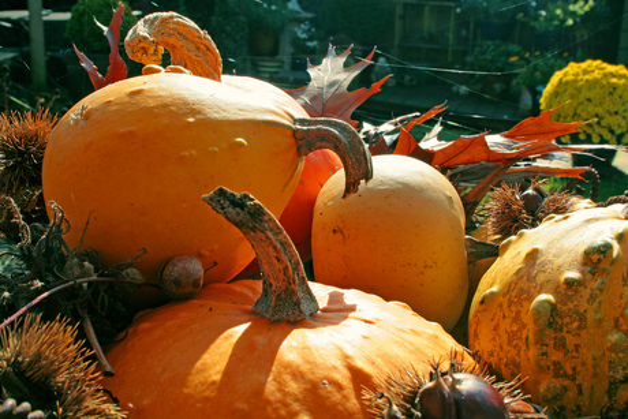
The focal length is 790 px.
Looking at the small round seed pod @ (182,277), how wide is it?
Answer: 2.6 centimetres
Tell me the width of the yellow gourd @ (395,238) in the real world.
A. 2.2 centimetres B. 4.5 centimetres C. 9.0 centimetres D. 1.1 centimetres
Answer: C
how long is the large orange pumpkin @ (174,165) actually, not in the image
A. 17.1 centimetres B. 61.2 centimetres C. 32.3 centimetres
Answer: A
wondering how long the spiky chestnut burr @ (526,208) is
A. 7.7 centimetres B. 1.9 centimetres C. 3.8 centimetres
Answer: A
